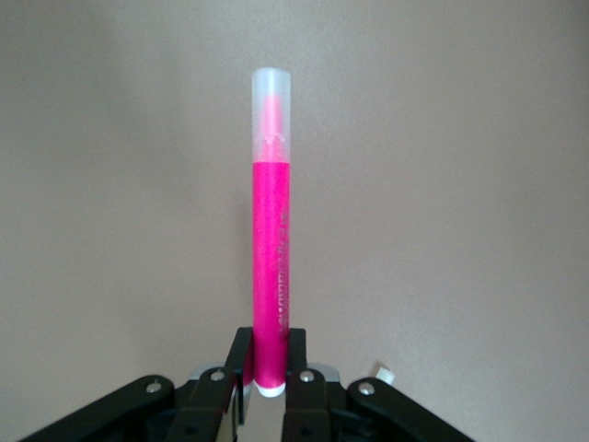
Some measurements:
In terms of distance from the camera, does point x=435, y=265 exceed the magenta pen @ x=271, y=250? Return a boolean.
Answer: True
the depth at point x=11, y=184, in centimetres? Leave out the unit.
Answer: 30.4
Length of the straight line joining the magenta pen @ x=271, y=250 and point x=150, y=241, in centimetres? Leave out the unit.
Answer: 21.6
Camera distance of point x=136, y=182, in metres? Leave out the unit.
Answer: 0.312
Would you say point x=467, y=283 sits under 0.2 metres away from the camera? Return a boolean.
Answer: False
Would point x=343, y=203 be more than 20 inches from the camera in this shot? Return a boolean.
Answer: False
